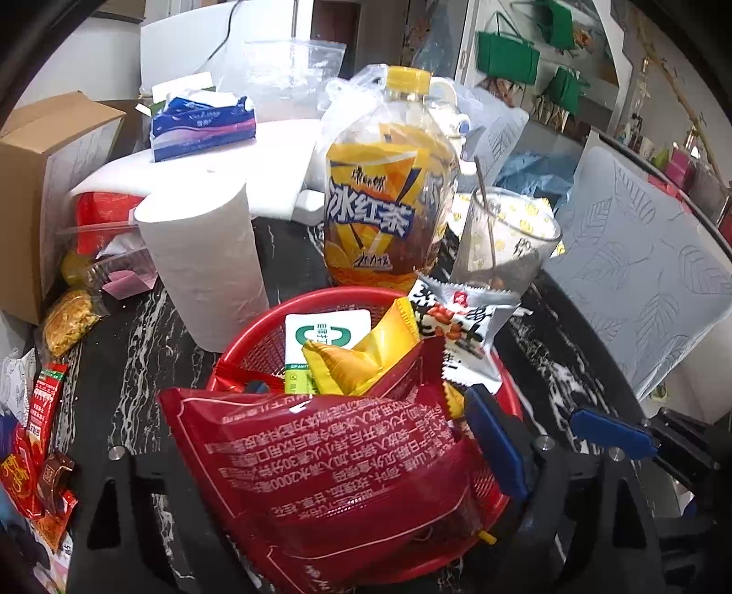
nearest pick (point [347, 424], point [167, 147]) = Point [347, 424].
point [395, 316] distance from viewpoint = 135 mm.
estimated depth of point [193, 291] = 157 mm.
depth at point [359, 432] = 73 mm.
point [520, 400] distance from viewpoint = 208 mm.
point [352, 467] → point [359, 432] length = 10 mm.
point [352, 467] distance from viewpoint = 68 mm.
